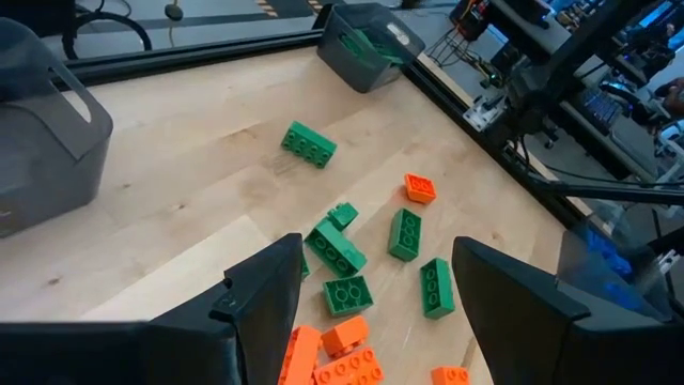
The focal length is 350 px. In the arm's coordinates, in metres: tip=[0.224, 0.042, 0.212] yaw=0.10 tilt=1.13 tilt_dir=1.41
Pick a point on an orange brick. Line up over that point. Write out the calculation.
Orange brick: pixel (347, 336)
Spot straight below the gripper: below the image
Gap right in the image ≈ 0.098 m
Gap up in the image ≈ 0.049 m
Image right, in the arm's axes = (cos(yaw), sin(yaw)) = (cos(0.10), sin(0.10)) = (0.995, 0.100)
Image up, in the arm's axes = (-sin(yaw), cos(yaw)) = (-0.100, 0.995)
Move = gap right × image right + gap up × image up = 0.098 × (0.995, 0.100) + 0.049 × (-0.100, 0.995) = (0.093, 0.059) m
Goal = tip + move = (0.224, 0.042) + (0.093, 0.059) = (0.317, 0.101) m
Length of the move = √(0.093² + 0.059²) = 0.110 m
Lined up before the move (within 0.02 m)? 0.110 ≥ 0.02, so no
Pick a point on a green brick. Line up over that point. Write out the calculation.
Green brick: pixel (435, 278)
Spot straight below the gripper: below the image
Gap right in the image ≈ 0.220 m
Gap up in the image ≈ 0.138 m
Image right, in the arm's axes = (cos(yaw), sin(yaw)) = (cos(0.10), sin(0.10)) = (0.995, 0.100)
Image up, in the arm's axes = (-sin(yaw), cos(yaw)) = (-0.100, 0.995)
Move = gap right × image right + gap up × image up = 0.220 × (0.995, 0.100) + 0.138 × (-0.100, 0.995) = (0.205, 0.159) m
Goal = tip + move = (0.224, 0.042) + (0.205, 0.159) = (0.429, 0.201) m
Length of the move = √(0.205² + 0.159²) = 0.259 m
Lined up before the move (within 0.02 m)? 0.259 ≥ 0.02, so no
